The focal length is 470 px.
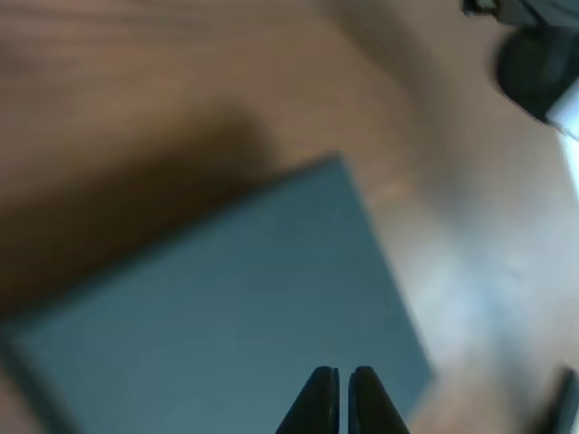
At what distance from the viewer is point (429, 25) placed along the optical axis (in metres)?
0.594

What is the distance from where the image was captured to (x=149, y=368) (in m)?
0.203

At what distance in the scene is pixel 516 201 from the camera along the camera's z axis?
671mm

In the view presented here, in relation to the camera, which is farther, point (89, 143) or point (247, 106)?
point (247, 106)

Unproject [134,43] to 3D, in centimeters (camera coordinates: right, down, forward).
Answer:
(-10.2, -11.5, 32.3)

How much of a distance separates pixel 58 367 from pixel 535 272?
0.668 m

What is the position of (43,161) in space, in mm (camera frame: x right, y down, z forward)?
(-135, -31, 274)

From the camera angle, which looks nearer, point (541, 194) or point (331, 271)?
point (331, 271)

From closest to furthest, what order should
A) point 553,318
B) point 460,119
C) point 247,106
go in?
point 247,106, point 460,119, point 553,318

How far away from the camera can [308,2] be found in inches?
17.62

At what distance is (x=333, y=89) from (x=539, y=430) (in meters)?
0.528

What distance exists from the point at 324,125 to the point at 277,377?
25.3 cm

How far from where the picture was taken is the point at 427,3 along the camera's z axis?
0.606m

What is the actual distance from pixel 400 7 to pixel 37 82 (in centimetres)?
42.9

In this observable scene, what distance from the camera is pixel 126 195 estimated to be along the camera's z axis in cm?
30.0

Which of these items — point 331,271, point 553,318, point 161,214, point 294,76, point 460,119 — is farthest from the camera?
point 553,318

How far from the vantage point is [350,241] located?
295mm

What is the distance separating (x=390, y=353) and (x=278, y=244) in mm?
112

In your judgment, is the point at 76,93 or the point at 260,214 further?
the point at 76,93

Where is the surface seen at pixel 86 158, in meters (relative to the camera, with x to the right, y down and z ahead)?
(-0.118, -0.034, 0.289)

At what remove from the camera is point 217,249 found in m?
0.233

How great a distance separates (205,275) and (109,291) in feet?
0.144

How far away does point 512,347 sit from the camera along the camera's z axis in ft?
1.908
